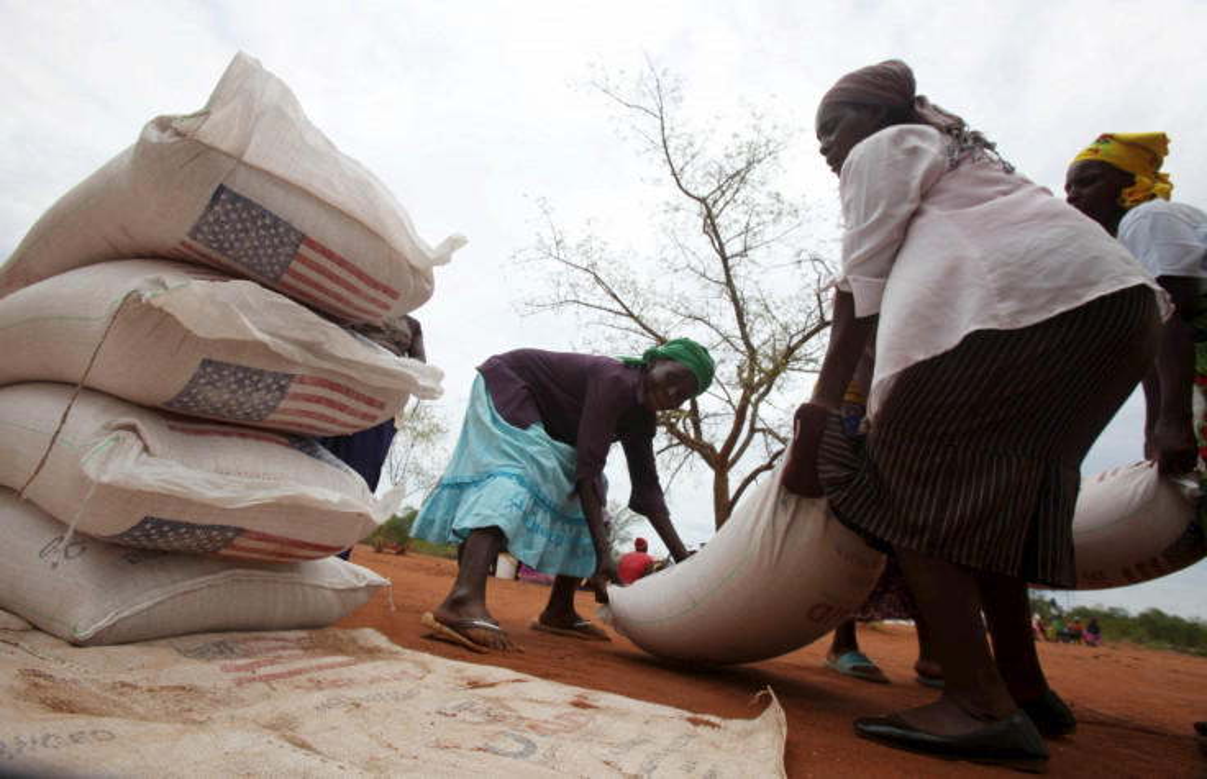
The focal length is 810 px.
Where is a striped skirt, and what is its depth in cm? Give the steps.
Location: (992, 441)
Edge pixels: (865, 537), (1156, 317)
Apparent span = sqrt((1156 - 865)^2 + (537 - 317)^2) = 365 px
Physical span: about 69.1 cm
Distance = focal length * physical span / apparent span = 810 * 69.1 / 365 = 153.3 cm
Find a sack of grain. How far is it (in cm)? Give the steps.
Location: (745, 584)
Edge pixels: (623, 633), (866, 545)
Apparent span = sqrt((866 - 623)^2 + (633 - 545)^2) = 258 px
Physical span: about 60.9 cm
Distance = focal length * physical span / apparent span = 810 * 60.9 / 258 = 191.2 cm
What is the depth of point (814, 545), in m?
1.787
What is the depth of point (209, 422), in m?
1.769
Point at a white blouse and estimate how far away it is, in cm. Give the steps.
Location: (961, 250)
Edge pixels: (847, 230), (1155, 282)
Apparent span = sqrt((1155 - 847)^2 + (282 - 230)^2) = 312 px
Physical span: about 61.5 cm
Distance = focal length * physical span / apparent span = 810 * 61.5 / 312 = 159.7 cm
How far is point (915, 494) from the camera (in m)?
1.548
